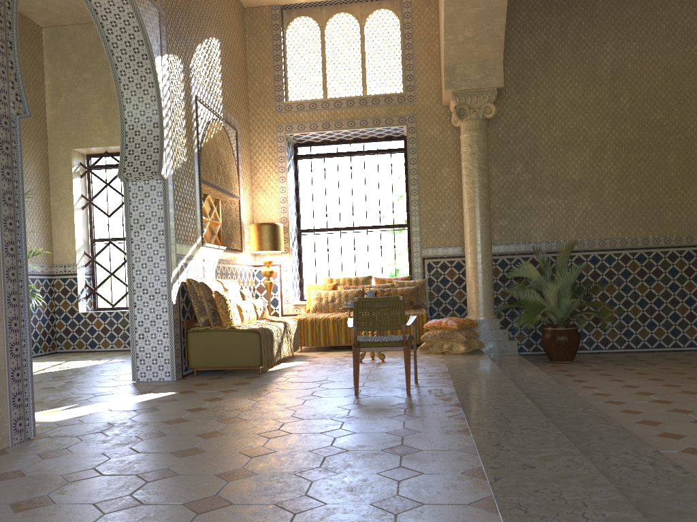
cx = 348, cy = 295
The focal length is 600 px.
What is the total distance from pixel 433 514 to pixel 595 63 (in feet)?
41.5

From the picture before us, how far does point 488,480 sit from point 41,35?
1554 cm

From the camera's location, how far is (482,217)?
12.7 meters

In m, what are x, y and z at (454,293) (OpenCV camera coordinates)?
(2.41, -0.01, 13.70)

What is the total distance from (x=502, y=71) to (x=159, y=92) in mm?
7048

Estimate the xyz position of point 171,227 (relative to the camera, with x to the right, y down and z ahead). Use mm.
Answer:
(-2758, -1048, 9375)

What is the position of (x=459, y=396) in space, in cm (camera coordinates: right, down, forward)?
(131, 120, 709)

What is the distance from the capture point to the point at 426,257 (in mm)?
13751

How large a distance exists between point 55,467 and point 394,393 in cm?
396

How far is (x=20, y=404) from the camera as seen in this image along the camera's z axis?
5.70 m

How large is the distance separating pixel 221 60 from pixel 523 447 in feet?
33.9

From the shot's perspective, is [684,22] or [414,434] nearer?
[414,434]

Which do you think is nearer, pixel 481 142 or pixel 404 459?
pixel 404 459

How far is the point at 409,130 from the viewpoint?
45.1 ft

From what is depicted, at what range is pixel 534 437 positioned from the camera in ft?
16.9

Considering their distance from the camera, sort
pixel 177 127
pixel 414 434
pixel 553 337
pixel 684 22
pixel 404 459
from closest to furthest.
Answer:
pixel 404 459 → pixel 414 434 → pixel 177 127 → pixel 553 337 → pixel 684 22

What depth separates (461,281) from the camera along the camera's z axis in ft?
44.9

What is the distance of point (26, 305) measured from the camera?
5.79m

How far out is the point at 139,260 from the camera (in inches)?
366

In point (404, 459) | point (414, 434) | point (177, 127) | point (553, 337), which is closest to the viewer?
point (404, 459)

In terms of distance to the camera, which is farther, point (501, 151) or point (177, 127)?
point (501, 151)

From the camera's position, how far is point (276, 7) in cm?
1404

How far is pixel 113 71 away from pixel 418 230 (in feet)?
23.7
